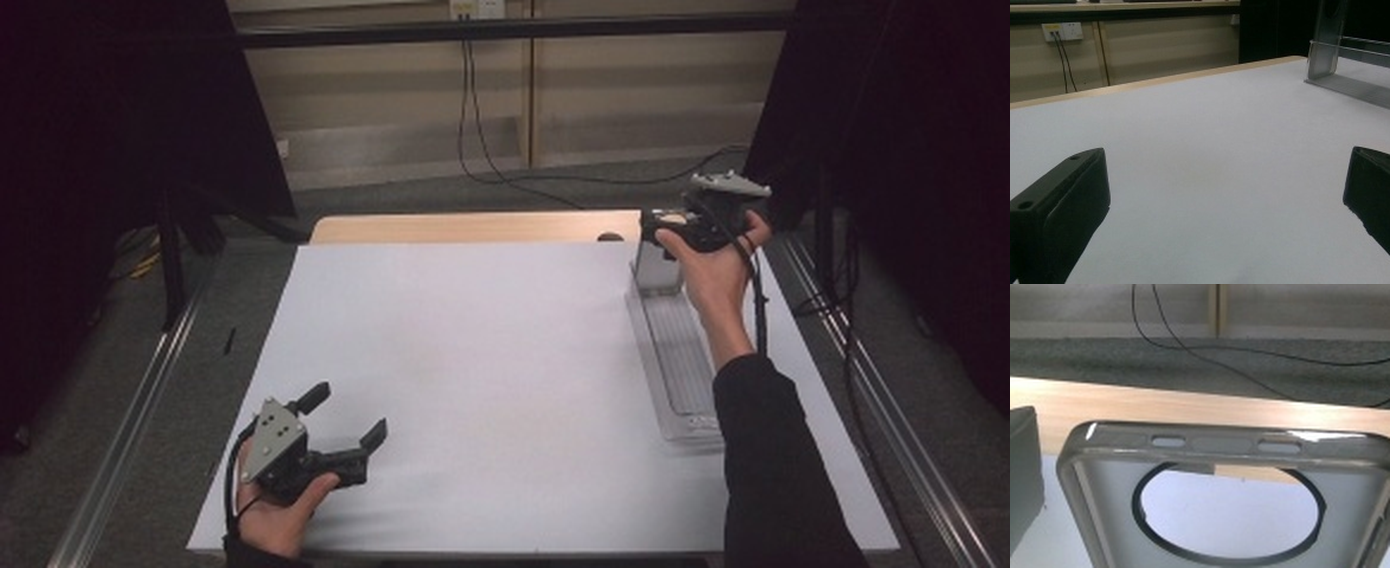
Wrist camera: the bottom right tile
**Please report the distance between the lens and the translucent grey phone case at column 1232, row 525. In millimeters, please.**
Roughly 260 millimeters.

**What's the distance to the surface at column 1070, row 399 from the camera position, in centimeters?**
Roughly 37.5 centimeters.

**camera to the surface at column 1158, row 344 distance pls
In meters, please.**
Roughly 1.567 meters.

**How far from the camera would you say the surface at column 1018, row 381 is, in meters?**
Roughly 0.394 meters.

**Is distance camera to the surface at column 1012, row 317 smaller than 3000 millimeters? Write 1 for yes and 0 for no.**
1

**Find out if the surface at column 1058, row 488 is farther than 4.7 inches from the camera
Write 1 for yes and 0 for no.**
1

